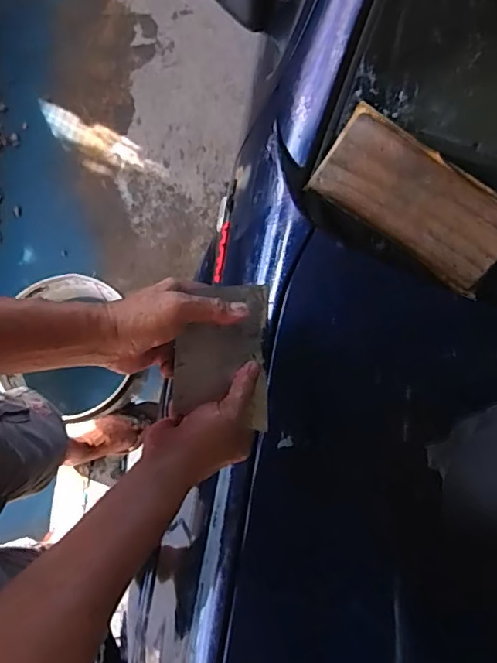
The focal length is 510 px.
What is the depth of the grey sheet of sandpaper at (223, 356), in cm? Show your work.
Edge pixels: (257, 284), (256, 431)
Real size ≈ 14.1 cm
Size in the image = √((257 - 256)² + (431 - 284)²) = 147 px
Depth = focal length × real size / size in the image = 510 × 14.1 / 147 = 48.9 cm
